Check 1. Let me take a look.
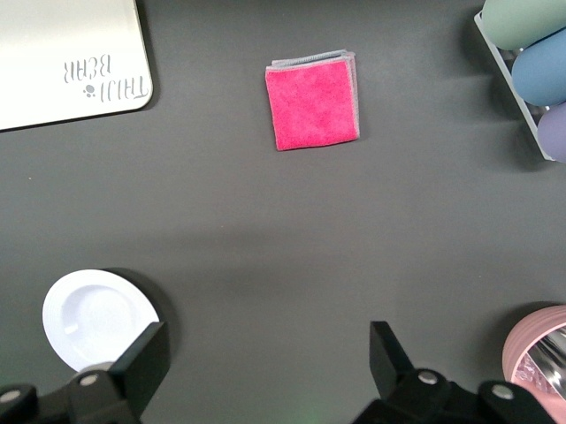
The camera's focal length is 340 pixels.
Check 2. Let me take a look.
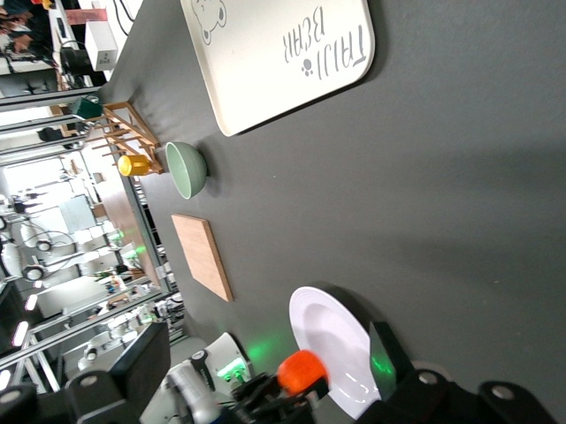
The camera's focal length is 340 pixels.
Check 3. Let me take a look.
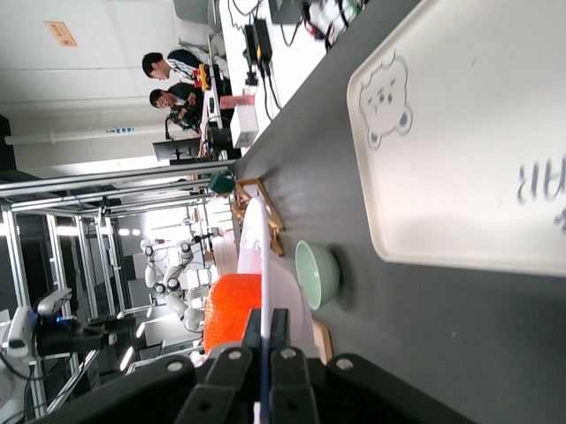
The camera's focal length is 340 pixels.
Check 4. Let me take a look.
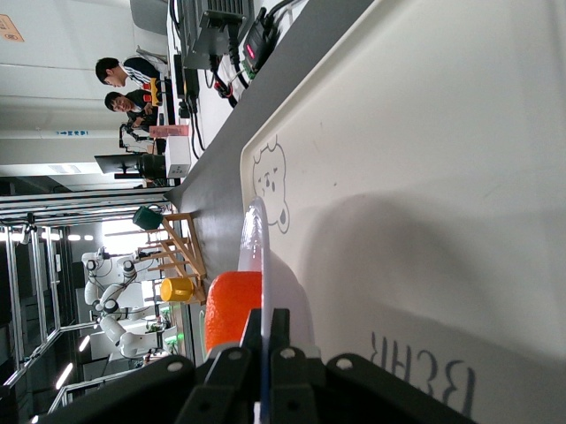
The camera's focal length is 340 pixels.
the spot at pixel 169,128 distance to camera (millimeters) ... 1043
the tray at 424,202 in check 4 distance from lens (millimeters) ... 170
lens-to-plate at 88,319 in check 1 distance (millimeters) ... 618
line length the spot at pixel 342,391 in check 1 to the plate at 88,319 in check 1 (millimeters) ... 474
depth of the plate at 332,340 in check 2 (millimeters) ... 545
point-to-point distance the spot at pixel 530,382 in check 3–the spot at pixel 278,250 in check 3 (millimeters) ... 789
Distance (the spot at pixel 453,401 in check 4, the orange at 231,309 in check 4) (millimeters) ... 121
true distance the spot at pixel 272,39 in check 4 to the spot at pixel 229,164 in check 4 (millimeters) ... 241
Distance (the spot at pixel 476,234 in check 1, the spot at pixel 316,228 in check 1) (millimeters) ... 240
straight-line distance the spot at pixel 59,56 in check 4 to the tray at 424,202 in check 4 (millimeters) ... 4294
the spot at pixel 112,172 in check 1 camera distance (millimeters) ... 556
